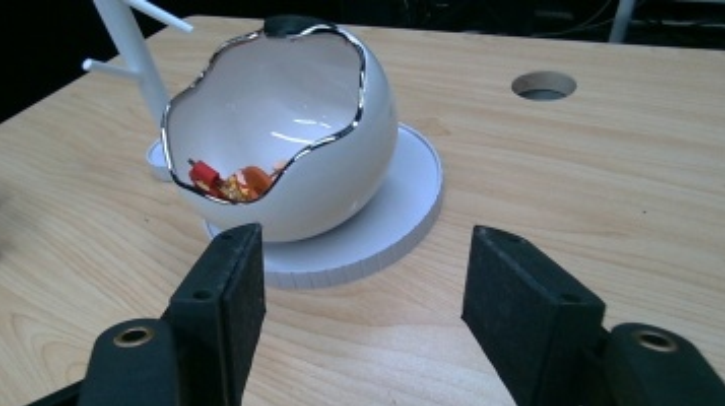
In reality, the white bowl at (287, 102) is 4.8 in wide.
